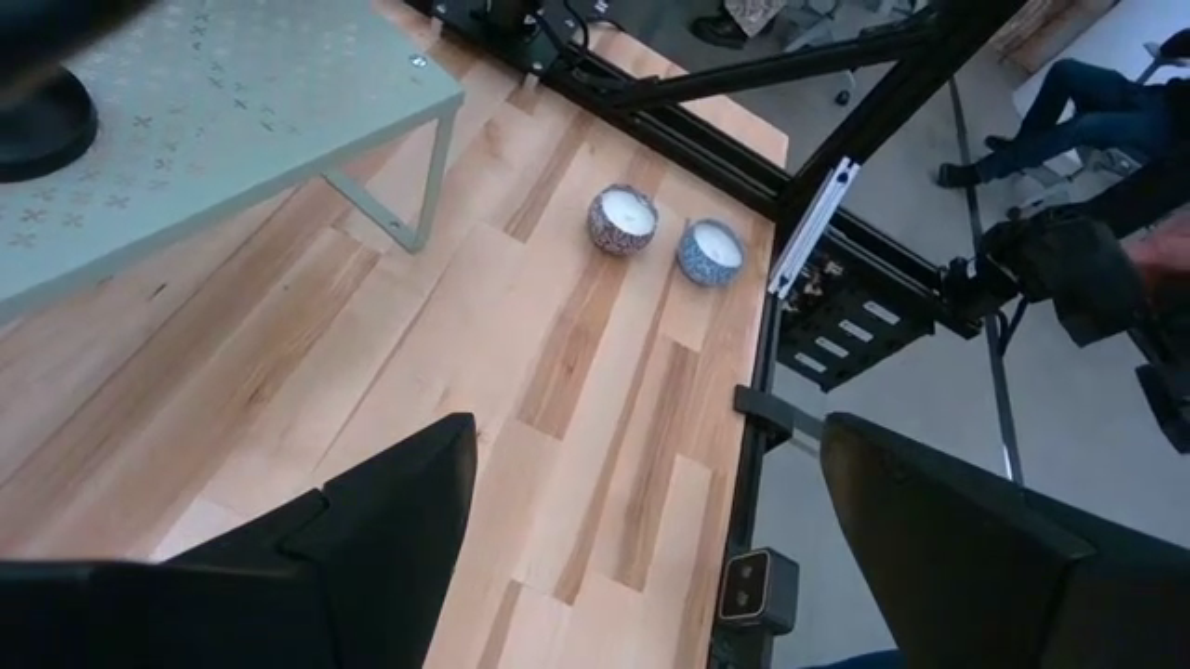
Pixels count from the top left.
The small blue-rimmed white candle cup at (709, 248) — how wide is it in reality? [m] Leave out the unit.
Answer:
0.068
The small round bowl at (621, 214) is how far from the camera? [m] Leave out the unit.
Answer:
0.588
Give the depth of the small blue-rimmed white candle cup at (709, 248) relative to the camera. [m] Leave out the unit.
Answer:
0.624
